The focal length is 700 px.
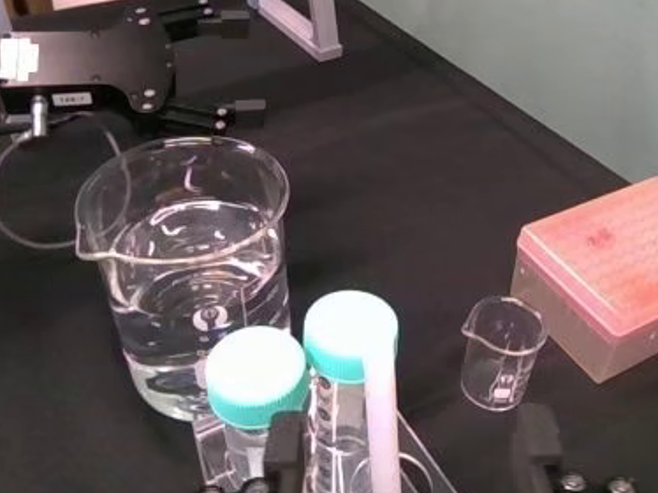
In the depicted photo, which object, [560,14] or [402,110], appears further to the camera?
[560,14]

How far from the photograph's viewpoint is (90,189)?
32.0 centimetres

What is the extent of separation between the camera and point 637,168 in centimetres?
85.9

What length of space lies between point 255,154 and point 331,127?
24.9cm

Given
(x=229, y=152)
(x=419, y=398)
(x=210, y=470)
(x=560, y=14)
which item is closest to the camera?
(x=210, y=470)

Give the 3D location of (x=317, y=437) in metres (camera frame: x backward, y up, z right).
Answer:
(-0.286, -0.076, -0.004)

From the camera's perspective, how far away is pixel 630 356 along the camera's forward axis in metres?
0.376

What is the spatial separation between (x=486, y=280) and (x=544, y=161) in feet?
0.498

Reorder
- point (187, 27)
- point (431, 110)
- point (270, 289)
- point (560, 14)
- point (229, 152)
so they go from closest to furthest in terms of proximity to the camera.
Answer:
point (270, 289) < point (229, 152) < point (187, 27) < point (431, 110) < point (560, 14)

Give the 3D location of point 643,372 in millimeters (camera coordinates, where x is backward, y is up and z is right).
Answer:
(-386, -71, 177)

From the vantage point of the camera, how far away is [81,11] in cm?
76.1

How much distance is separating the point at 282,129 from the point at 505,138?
18.8 cm

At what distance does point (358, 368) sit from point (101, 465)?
17.2 centimetres

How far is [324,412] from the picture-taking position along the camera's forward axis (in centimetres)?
27.5

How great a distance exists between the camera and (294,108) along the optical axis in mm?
609

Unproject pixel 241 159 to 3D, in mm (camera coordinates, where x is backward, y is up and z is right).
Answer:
(-350, 44, -43)

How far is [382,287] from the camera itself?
44.2cm

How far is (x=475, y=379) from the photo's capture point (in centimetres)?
36.5

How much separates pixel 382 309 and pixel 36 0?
180.2 cm

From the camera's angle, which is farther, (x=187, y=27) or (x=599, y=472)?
(x=187, y=27)

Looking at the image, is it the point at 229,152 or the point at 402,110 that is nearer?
the point at 229,152

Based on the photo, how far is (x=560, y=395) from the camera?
377 mm

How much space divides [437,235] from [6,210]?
306mm
